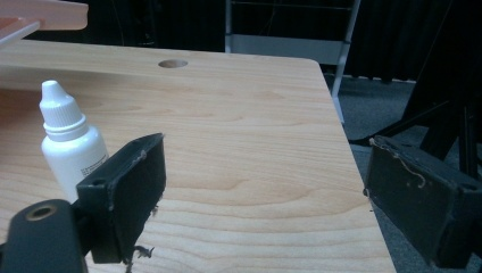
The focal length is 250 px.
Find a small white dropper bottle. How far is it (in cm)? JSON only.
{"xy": [71, 146], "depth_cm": 13.7}
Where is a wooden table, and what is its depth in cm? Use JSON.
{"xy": [239, 141], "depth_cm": 23.3}
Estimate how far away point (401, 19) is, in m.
1.64
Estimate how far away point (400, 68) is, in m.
1.82
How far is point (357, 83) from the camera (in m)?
2.02
